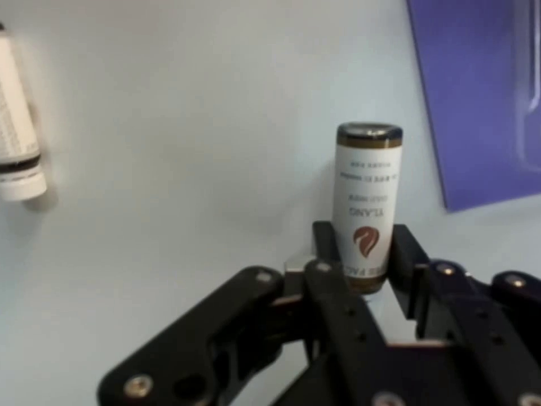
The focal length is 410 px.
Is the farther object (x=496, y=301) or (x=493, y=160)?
(x=493, y=160)

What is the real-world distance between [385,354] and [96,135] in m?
0.173

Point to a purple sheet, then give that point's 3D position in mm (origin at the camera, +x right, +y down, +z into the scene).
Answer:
(476, 112), at (88, -39, 173)

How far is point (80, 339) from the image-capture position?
0.258m

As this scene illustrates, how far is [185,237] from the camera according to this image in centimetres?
21.9

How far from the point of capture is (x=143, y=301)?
239 mm

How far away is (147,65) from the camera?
186 mm

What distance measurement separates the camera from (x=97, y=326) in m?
0.252

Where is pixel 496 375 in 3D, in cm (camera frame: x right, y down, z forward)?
(4.2, 3.2, 7.5)

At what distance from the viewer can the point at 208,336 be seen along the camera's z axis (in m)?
0.095

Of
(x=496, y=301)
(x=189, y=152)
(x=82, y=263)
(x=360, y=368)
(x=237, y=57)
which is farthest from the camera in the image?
(x=82, y=263)

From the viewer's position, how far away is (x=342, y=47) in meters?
0.171

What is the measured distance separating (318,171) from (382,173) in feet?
0.172

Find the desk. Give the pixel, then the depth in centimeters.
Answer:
(166, 270), 22.9 centimeters

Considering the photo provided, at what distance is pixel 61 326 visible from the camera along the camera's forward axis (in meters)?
0.256

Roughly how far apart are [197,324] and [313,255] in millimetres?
57

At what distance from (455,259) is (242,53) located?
0.460 ft

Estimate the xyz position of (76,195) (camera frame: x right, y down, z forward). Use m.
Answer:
(-0.100, -0.004, 0.218)

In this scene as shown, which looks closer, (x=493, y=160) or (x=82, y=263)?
(x=493, y=160)
